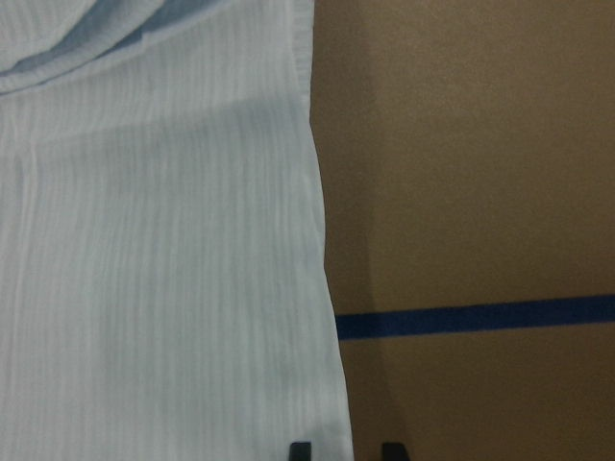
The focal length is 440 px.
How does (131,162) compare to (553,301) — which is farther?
(131,162)

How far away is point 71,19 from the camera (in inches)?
8.17

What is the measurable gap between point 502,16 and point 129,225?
0.178 meters

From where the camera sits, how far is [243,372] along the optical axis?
0.169 metres

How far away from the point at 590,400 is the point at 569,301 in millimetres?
36

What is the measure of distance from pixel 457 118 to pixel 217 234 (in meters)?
0.108

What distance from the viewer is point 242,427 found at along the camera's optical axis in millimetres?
167

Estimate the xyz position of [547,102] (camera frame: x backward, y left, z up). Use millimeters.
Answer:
(-176, -95, 50)

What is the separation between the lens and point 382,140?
7.20 inches

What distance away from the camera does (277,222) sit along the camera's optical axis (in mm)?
174

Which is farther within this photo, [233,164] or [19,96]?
[19,96]

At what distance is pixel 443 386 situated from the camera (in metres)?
0.167

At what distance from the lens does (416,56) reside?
0.610ft

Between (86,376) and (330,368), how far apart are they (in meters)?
0.097

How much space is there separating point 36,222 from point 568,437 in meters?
0.230

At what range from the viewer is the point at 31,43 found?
0.210 m

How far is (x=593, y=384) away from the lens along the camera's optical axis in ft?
0.526

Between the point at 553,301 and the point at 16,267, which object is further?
the point at 16,267

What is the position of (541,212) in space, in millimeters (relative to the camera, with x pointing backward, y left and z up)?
(-171, -90, 6)

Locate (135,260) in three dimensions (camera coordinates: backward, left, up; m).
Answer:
(-0.185, 0.072, -0.013)

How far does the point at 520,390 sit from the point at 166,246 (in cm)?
14.8
